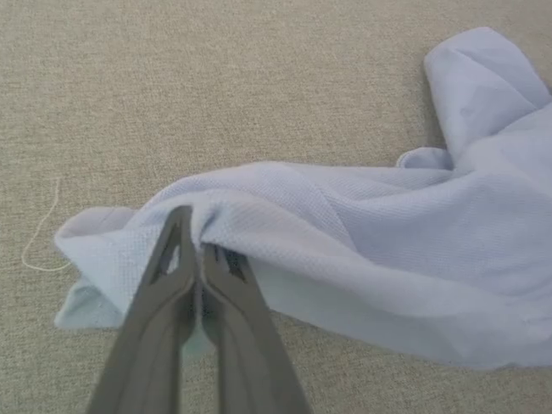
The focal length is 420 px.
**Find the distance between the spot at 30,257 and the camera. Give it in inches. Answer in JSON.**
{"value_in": 7.1}

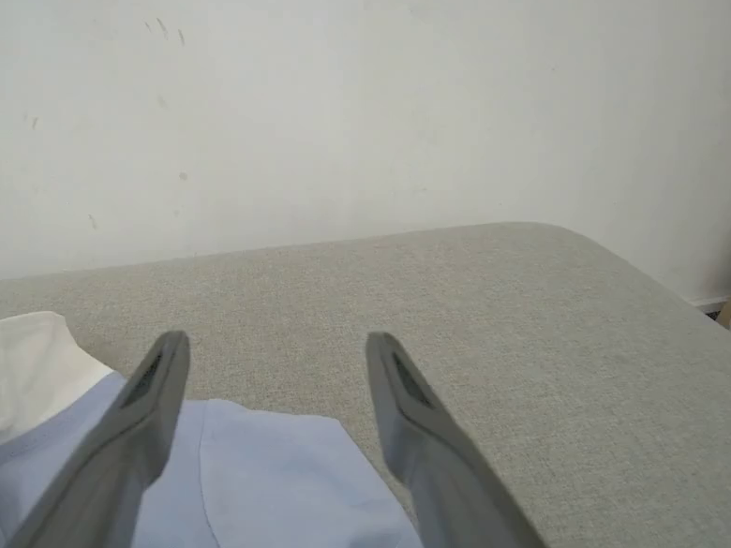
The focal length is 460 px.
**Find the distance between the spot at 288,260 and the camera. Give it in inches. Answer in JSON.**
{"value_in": 17.6}

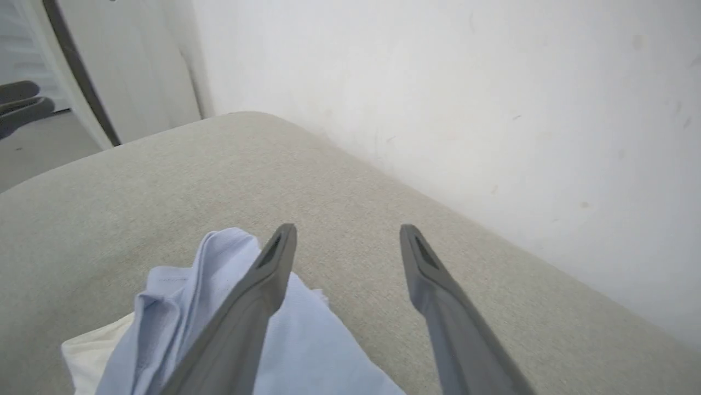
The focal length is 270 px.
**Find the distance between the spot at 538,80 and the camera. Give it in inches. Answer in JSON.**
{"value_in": 14.5}

